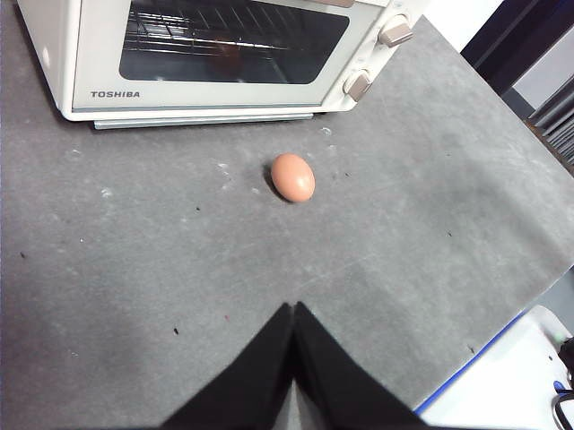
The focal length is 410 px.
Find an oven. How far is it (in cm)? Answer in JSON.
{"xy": [100, 54], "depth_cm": 31.2}
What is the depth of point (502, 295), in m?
0.535
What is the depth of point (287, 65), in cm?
43.5
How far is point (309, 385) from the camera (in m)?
0.082
